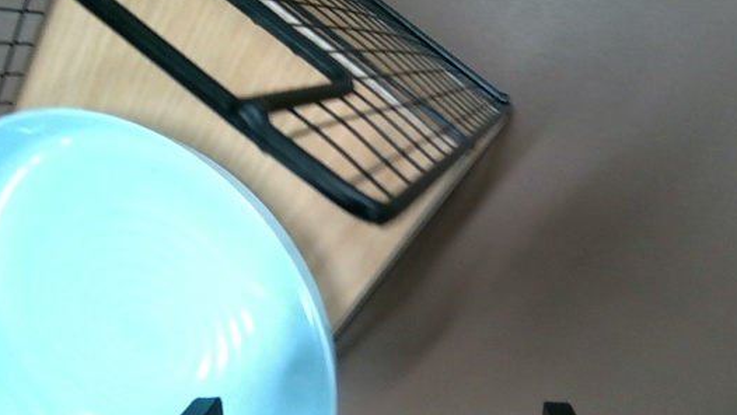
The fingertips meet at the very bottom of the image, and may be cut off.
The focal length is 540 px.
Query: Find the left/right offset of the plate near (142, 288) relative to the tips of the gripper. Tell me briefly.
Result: 9.9cm left.
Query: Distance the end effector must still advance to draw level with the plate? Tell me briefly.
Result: About 5.2cm, forward only.
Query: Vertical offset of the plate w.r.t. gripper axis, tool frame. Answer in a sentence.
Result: Jog 2.6cm up.
